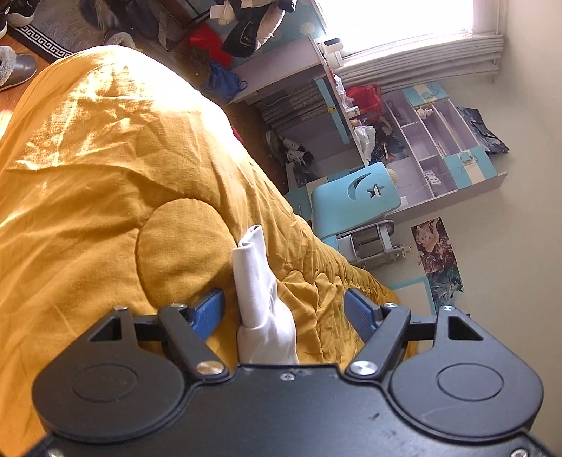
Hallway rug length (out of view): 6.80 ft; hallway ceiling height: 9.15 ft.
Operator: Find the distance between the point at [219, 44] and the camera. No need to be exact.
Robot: About 144 cm.
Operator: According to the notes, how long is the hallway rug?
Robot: The hallway rug is 6.80 ft long.
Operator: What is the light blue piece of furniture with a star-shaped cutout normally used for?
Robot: Sitting on
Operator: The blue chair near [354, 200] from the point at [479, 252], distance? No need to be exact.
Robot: About 136 cm, straight-line.
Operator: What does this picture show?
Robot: A tilted view of a bedroom shows a gripper over a bed with a mustard-coloured quilted cover and a white piece of fabric on it, with a light blue chair, shelves and a bright window beyond.
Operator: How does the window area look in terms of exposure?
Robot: The window is overexposed and looks almost pure white.
